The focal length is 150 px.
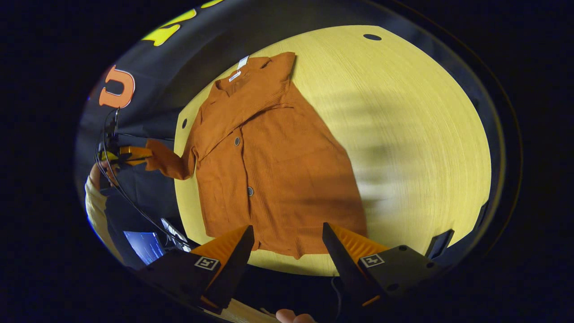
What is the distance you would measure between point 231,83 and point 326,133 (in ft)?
1.279

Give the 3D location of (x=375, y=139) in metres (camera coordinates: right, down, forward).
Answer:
(0.143, -0.048, 0.201)

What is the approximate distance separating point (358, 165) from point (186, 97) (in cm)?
78.6

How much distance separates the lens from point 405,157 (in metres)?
0.174

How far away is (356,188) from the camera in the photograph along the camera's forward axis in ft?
0.682

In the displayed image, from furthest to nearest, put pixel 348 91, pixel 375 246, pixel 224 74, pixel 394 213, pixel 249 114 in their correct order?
pixel 224 74
pixel 249 114
pixel 348 91
pixel 394 213
pixel 375 246

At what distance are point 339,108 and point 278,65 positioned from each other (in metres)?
0.206

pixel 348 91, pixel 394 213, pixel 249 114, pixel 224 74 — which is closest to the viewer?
pixel 394 213

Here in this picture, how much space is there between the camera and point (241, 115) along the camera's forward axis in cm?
31.4

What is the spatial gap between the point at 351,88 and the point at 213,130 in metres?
0.383

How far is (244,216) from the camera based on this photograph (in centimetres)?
30.4

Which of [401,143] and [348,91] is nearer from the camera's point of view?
[401,143]

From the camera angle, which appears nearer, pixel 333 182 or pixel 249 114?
pixel 333 182

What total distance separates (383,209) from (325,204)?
0.101 meters

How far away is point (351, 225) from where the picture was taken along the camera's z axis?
204 millimetres

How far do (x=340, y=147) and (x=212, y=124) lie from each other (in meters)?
0.377

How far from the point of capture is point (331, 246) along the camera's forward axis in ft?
0.353

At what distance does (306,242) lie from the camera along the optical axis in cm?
23.2

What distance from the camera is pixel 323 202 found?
230 millimetres

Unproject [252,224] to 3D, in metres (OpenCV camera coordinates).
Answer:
(-0.079, 0.151, 0.293)

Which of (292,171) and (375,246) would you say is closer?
(375,246)

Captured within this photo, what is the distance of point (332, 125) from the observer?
238mm

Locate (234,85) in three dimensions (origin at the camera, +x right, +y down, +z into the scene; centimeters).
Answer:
(-17.3, -29.5, 37.8)
